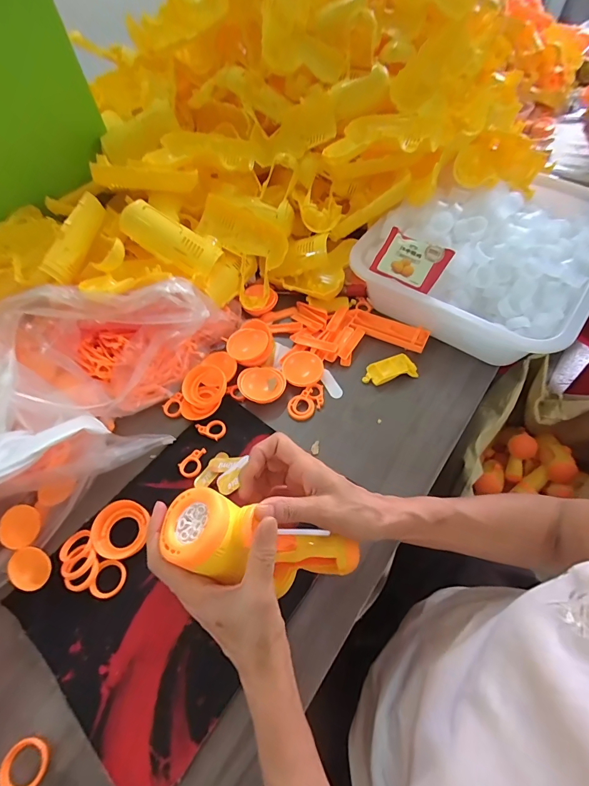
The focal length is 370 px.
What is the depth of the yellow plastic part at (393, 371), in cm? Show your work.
Endpoints: (362, 379), (416, 367)
True size ≈ 7.6 cm
Apparent size = √((416 − 362)² + (379 − 367)²) = 55 px
Depth = focal length × true size ÷ apparent size = 370 × 7.6 ÷ 55 = 51.1 cm
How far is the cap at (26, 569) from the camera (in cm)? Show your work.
Endpoints: (29, 546), (29, 592)
True size ≈ 4.6 cm
Apparent size = 592 − 546 = 46 px
Depth = focal length × true size ÷ apparent size = 370 × 4.6 ÷ 46 = 37.0 cm
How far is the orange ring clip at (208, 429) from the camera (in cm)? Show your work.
Endpoints: (195, 428), (226, 428)
True size ≈ 4.0 cm
Apparent size = 226 − 195 = 31 px
Depth = focal length × true size ÷ apparent size = 370 × 4.0 ÷ 31 = 47.7 cm
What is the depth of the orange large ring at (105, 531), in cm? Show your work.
Endpoints: (119, 500), (119, 560)
True size ≈ 6.5 cm
Apparent size = 560 − 500 = 60 px
Depth = focal length × true size ÷ apparent size = 370 × 6.5 ÷ 60 = 40.1 cm
